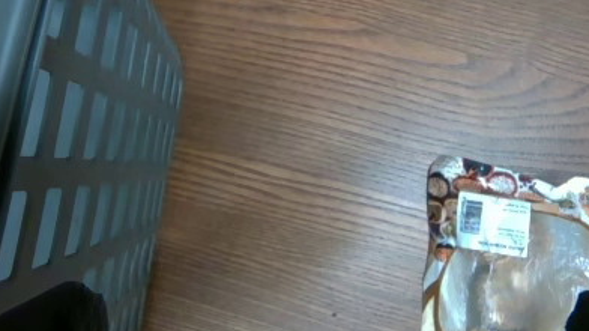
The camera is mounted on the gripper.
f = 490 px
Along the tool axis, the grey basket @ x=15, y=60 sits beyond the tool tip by 3.4 cm.
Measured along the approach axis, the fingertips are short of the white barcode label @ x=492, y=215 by 21.2 cm.
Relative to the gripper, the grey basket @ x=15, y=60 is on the left.
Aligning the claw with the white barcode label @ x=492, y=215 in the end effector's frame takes 11.1 cm right and 12.5 cm down.
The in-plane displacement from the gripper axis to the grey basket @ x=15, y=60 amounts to 7.0 cm left and 4.1 cm up.
